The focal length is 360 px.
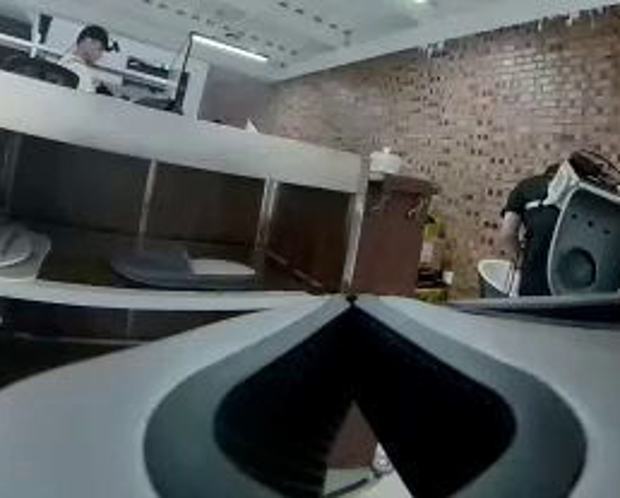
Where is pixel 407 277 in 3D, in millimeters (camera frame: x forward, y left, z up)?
(941, -247, -80)

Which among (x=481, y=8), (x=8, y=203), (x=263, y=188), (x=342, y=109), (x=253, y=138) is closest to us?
(x=253, y=138)

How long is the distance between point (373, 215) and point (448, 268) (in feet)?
7.643

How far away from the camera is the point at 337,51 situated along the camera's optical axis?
13.481 ft

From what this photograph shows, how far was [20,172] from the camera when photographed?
0.766m

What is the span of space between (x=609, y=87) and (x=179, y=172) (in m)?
2.511

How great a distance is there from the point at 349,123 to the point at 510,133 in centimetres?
199.4

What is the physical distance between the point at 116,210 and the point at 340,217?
580 millimetres

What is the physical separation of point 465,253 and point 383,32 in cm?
269.4

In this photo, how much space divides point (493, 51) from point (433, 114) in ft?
2.547

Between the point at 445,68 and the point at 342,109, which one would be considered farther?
the point at 342,109

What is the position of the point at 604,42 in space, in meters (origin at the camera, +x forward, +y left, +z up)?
(1.668, -1.968, 1.221)

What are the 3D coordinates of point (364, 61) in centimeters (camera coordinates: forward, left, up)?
(374.3, -61.8, 213.8)

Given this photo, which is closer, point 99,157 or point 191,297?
point 191,297

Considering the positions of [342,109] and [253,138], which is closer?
[253,138]

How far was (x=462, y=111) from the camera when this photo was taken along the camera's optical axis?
2702 mm

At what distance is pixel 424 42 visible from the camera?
9.781 feet

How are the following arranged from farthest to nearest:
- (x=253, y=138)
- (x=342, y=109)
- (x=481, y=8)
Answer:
(x=342, y=109) > (x=481, y=8) > (x=253, y=138)

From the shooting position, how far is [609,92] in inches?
67.73

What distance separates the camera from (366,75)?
12.116ft

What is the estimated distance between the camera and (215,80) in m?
4.783

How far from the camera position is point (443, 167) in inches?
114.55

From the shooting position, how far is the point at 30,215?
80.6 cm
